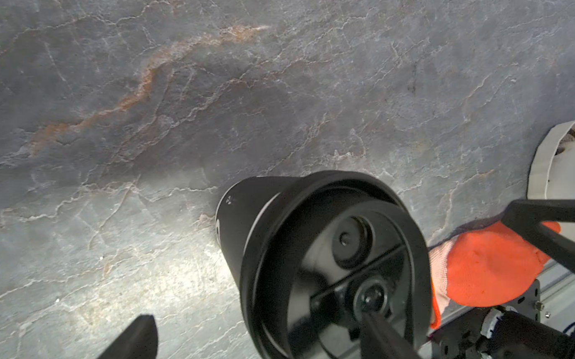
Q1. At what distance from the camera does point (225,175) appear? Answer in a sentence.
A1. Point (225,175) appears at a camera distance of 20.8cm.

Q2. Need depth of point (285,334) from the camera. Answer in a sentence.
A2. Point (285,334) has a depth from the camera of 9.7cm.

Q3. Identify the one closer to the camera: point (554,110) or point (489,301). Answer in a sentence.
A3. Comparing point (554,110) and point (489,301), the smaller distance from the camera belongs to point (489,301).

Q4. What is the depth value of point (198,236)? Answer in a sentence.
A4. Seen from the camera, point (198,236) lies at a depth of 20.2cm.

Q5. distance camera point (318,62)
Answer in a sentence.
A5. The scene depth at point (318,62) is 23.6cm.

